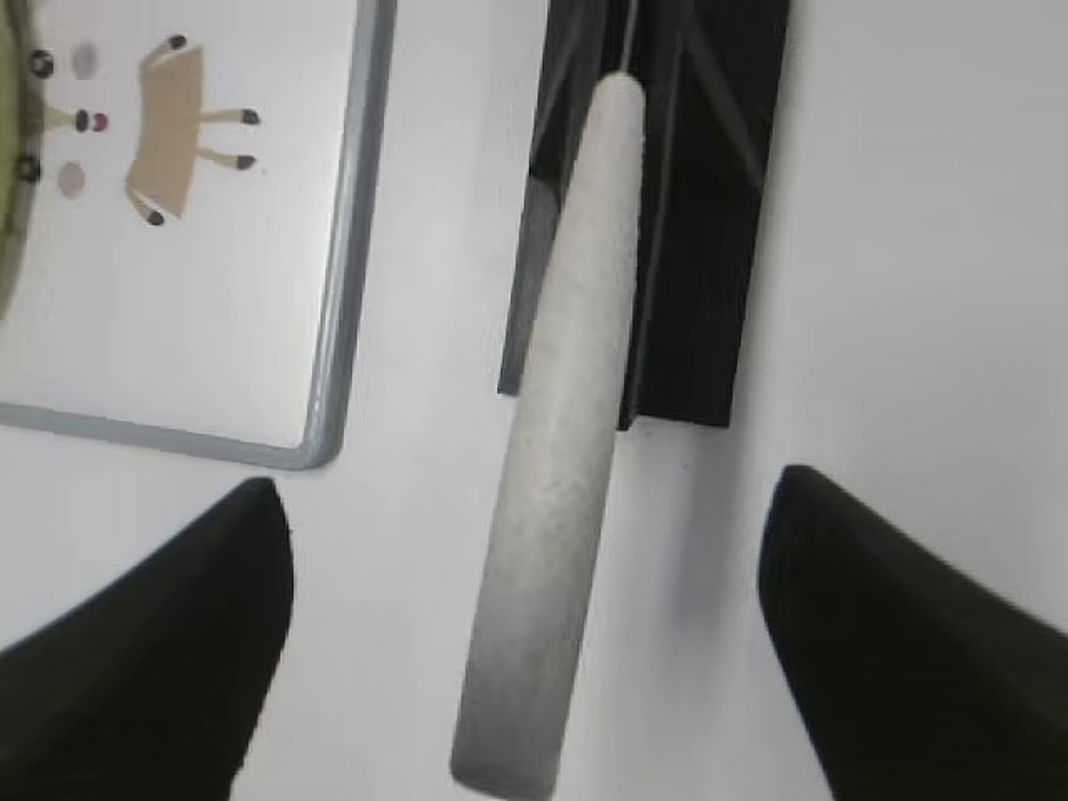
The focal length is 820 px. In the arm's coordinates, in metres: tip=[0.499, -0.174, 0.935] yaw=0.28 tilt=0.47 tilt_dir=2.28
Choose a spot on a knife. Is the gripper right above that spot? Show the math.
Knife: at (559, 451)
Spot straight below the gripper: (542, 526)
Offset right in the image ≈ 0.003 m
Offset up in the image ≈ 0.013 m
Image right, in the arm's axes = (cos(yaw), sin(yaw)) = (cos(0.28), sin(0.28)) = (0.961, 0.276)
Image up, in the arm's axes = (-sin(yaw), cos(yaw)) = (-0.276, 0.961)
Move = offset right × image right + offset up × image up = 0.003 × (0.961, 0.276) + 0.013 × (-0.276, 0.961) = (-0.001, 0.013) m
Target = tip + move = (0.499, -0.174) + (-0.001, 0.013) = (0.498, -0.161) m
Distance to move = √((-0.001)² + 0.013²) = 0.013 m
Lined up (within 0.02 m)? 0.013 < 0.02, so yes
